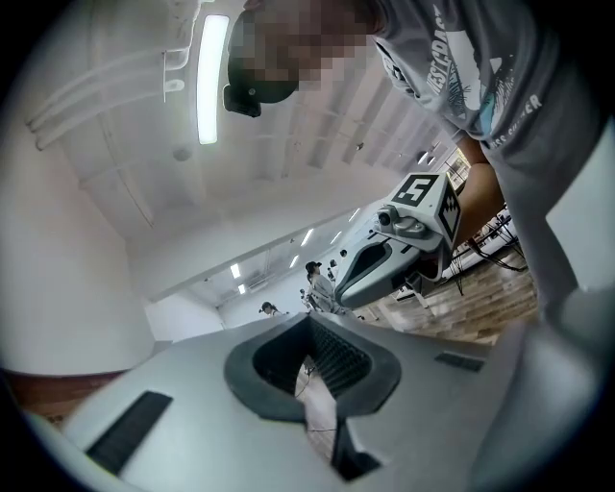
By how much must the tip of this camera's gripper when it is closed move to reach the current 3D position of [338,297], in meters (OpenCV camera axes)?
(0.026, 0.005, 0.044)

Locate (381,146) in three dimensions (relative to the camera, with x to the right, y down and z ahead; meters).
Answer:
(2.109, -2.862, 3.498)

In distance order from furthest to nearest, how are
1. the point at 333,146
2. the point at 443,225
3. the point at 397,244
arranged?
the point at 333,146 → the point at 397,244 → the point at 443,225

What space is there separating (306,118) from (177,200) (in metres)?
2.49

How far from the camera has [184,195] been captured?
176.9cm

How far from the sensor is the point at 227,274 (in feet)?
12.61

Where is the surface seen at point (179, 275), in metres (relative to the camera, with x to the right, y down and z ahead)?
(-1.573, 0.374, 1.407)

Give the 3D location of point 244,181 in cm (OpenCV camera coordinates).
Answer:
(-116.5, -116.3, 240.4)

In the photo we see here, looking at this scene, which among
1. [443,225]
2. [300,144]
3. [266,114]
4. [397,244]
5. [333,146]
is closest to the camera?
[443,225]

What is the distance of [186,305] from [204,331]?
78.4 cm

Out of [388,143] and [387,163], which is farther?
[387,163]

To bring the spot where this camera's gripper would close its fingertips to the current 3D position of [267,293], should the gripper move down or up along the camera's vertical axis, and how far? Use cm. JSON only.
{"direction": "down", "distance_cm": 197.8}

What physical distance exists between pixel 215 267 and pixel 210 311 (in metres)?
3.98

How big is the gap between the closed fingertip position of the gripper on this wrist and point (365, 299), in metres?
0.06

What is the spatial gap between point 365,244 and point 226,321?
6.33 m

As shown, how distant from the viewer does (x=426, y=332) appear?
4.245 ft

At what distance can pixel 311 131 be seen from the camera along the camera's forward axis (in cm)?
232.5

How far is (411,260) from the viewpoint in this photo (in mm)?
130

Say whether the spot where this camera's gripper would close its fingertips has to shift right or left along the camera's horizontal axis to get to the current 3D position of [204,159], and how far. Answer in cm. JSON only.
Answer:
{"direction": "left", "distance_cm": 149.2}

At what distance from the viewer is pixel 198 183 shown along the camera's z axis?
1794mm

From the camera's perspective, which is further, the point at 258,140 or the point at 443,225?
the point at 258,140

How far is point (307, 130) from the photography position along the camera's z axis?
2271 millimetres

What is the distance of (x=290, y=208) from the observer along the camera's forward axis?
2.53 metres

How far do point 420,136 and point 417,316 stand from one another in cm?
558.3

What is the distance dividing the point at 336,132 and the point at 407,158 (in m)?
3.77

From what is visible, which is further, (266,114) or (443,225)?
(266,114)

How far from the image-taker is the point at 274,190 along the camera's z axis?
103.16 inches
